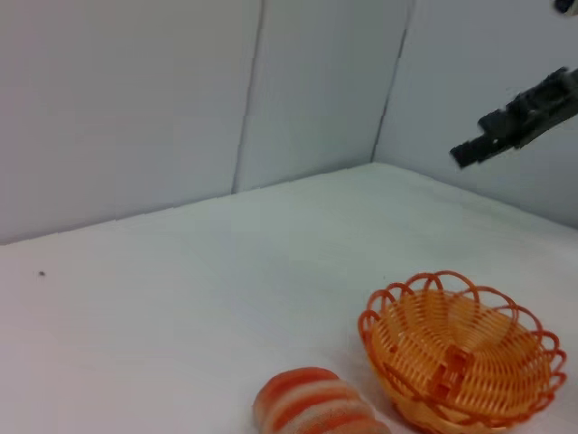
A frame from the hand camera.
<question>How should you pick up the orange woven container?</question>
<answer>Grip its rim gently</answer>
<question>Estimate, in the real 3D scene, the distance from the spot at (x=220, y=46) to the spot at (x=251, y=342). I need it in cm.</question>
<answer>about 30.0cm</answer>
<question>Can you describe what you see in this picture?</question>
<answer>An orange woven basket with a looped rim sits on a white surface beside a rounded item with reddish and pale stripes, with pale panels behind and a dark gripper part at the upper right.</answer>
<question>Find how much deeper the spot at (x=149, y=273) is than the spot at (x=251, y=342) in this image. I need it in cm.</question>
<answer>about 5.7cm</answer>
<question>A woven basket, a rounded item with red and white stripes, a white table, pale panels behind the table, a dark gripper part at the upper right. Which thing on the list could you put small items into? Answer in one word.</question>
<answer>Basket</answer>
